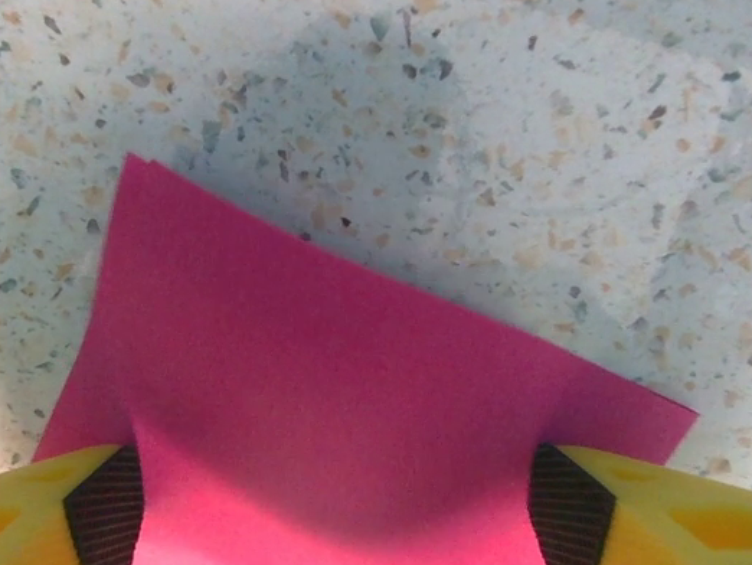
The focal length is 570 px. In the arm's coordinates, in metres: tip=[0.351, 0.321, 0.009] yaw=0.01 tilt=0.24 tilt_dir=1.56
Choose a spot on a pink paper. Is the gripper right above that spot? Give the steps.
Pink paper: pixel (337, 427)
Going straight down, the gripper lands at: (337, 473)
Gap right in the picture ≈ 0.000 m
Gap up in the picture ≈ 0.009 m
Picture right, in the arm's axes = (cos(yaw), sin(yaw)) = (cos(0.01), sin(0.01)) = (1.000, 0.010)
Picture up, in the arm's axes = (-sin(yaw), cos(yaw)) = (-0.010, 1.000)
Move = gap right × picture right + gap up × picture up = 0.000 × (1.000, 0.010) + 0.009 × (-0.010, 1.000) = (0.000, 0.009) m
New position = tip + move = (0.351, 0.321) + (0.000, 0.009) = (0.351, 0.330) m
Distance to move = √(0.000² + 0.009²) = 0.009 m
Lined up (within 0.02 m)? 0.009 < 0.02, so yes
